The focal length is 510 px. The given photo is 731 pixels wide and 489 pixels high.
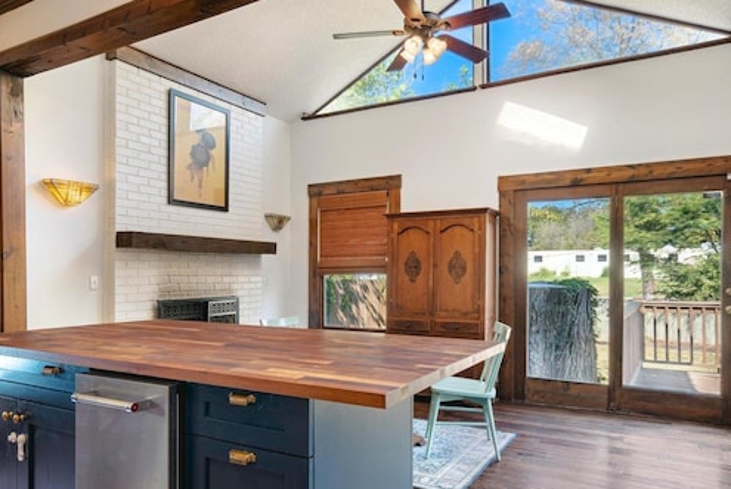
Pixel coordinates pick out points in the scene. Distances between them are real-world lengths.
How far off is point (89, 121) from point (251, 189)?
181 cm

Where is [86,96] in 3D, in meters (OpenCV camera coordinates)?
(-2.22, -1.17, 4.26)

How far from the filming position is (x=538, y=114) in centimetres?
478

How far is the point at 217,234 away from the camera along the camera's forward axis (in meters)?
5.29

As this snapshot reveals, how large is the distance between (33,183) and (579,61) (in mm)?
4588

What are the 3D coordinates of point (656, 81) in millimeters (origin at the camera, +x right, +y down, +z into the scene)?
(2463, -1370, 4290)

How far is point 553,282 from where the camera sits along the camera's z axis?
4.70 meters

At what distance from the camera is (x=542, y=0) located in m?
4.79

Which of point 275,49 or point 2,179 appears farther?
point 275,49

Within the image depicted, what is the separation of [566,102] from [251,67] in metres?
3.05

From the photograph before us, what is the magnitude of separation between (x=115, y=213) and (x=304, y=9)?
2.40m

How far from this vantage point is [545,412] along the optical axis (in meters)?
4.37

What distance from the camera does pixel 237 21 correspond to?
4659 millimetres

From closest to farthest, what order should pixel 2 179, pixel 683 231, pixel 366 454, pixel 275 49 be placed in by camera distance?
pixel 366 454 → pixel 2 179 → pixel 683 231 → pixel 275 49

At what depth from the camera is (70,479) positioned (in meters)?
1.89

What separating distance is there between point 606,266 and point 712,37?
2.02 metres

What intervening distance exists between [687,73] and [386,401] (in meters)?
4.33

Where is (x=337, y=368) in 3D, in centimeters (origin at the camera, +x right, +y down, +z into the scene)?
(-8, 37, 153)

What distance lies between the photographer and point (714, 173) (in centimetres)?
405

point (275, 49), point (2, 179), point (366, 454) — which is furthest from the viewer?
point (275, 49)

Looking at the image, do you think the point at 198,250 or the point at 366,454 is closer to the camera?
the point at 366,454

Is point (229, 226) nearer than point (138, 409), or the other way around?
point (138, 409)

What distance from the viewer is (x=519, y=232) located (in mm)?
4859
